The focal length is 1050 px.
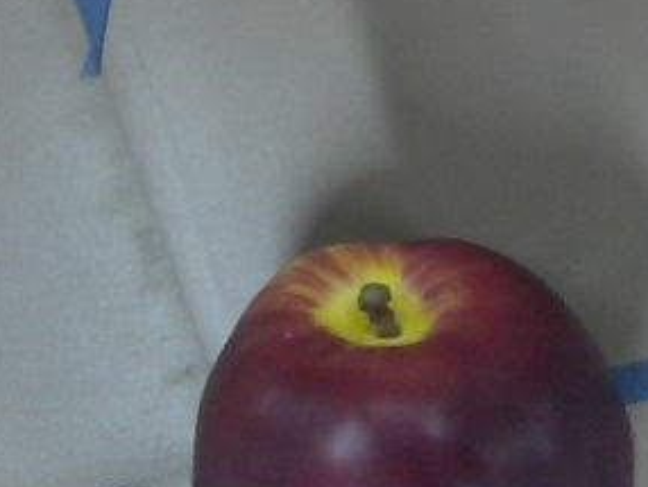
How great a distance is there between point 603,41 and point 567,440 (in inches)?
3.09

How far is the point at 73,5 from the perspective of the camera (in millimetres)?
213

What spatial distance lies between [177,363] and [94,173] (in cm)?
4.7

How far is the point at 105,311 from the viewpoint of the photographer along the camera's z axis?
237mm

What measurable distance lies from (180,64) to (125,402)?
0.079 m

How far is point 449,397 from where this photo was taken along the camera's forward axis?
176 millimetres

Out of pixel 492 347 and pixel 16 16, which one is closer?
pixel 492 347

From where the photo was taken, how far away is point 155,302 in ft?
0.772

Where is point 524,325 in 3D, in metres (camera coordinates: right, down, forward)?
(0.036, 0.015, 0.190)

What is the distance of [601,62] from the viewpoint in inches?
8.11

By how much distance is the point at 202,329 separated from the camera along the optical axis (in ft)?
0.775

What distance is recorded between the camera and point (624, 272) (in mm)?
222

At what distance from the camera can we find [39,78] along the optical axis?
0.720ft

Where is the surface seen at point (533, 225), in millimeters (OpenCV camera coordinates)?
(44, -4, 220)

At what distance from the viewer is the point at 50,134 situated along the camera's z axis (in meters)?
0.224

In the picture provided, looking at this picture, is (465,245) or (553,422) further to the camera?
(465,245)

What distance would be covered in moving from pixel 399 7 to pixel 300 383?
7.7 centimetres

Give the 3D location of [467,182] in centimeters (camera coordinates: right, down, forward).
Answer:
(3.0, -1.3, 21.8)

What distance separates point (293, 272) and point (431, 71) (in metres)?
0.049

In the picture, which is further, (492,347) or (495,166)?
(495,166)

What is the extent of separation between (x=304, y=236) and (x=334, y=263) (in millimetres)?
24
